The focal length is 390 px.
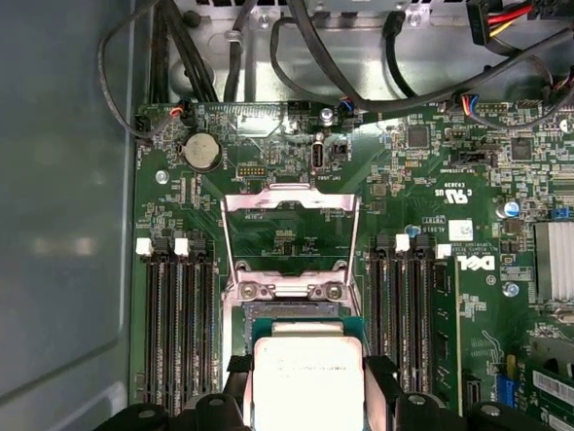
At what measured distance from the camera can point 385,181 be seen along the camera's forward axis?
218 millimetres

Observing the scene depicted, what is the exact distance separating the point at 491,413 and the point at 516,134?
172 mm

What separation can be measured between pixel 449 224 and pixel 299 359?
12.1 cm

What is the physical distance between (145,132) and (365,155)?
4.82 inches

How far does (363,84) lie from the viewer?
237mm

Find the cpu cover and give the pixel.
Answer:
[290,200]

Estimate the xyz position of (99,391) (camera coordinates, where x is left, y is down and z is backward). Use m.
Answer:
(0.092, 0.087, -0.186)

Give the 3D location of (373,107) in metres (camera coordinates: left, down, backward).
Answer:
(-0.047, -0.058, -0.209)

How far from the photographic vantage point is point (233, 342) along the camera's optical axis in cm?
21.0

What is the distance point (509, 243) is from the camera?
0.21 m

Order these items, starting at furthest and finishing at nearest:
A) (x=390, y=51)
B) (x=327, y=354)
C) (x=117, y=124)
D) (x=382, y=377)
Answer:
(x=390, y=51), (x=117, y=124), (x=327, y=354), (x=382, y=377)

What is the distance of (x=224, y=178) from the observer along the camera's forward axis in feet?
0.72

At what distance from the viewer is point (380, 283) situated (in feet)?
0.69

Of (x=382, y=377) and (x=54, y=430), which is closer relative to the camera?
(x=382, y=377)

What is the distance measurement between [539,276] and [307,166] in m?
0.14

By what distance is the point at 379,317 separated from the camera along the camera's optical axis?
209mm

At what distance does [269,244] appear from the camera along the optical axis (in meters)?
0.22

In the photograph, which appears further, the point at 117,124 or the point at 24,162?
the point at 117,124
